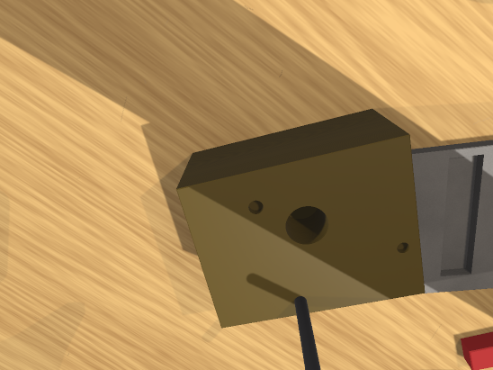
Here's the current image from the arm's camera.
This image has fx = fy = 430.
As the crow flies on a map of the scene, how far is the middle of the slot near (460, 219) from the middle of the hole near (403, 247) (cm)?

6 cm

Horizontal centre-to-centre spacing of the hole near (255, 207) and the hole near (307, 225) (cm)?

3 cm

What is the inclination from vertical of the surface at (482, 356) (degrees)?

90 degrees

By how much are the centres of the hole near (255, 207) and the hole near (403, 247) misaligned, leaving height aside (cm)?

9 cm

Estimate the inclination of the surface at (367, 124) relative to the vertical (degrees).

0 degrees

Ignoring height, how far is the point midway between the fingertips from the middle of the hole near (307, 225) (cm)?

4 cm

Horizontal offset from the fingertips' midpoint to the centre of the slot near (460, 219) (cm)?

15 cm

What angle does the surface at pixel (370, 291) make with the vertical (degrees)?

90 degrees

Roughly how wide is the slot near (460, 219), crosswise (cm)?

2 cm

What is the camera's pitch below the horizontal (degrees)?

70 degrees

